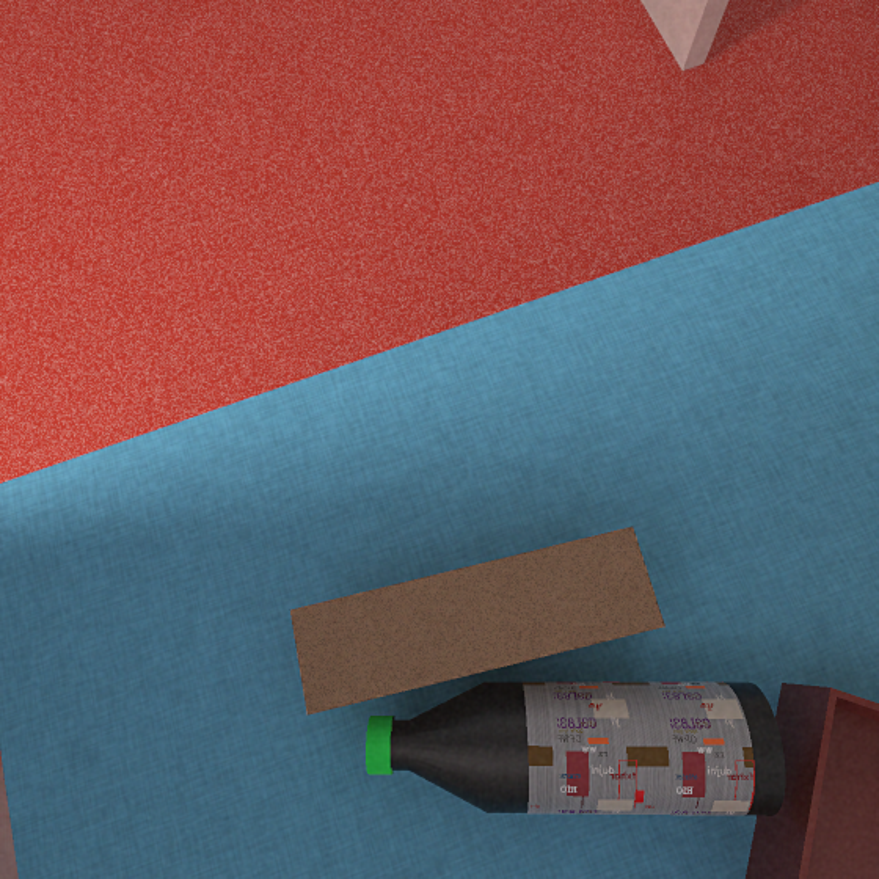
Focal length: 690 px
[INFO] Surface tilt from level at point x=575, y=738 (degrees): 13 degrees
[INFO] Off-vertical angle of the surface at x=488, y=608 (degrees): 90 degrees
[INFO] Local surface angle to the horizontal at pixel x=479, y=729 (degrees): 31 degrees
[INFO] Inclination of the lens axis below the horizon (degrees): 73 degrees
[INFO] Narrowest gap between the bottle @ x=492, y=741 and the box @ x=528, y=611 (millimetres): 6mm
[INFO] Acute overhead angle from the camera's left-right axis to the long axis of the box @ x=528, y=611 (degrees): 13 degrees
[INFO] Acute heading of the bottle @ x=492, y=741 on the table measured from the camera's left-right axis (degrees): 0 degrees
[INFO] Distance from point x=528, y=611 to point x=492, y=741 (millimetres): 68mm
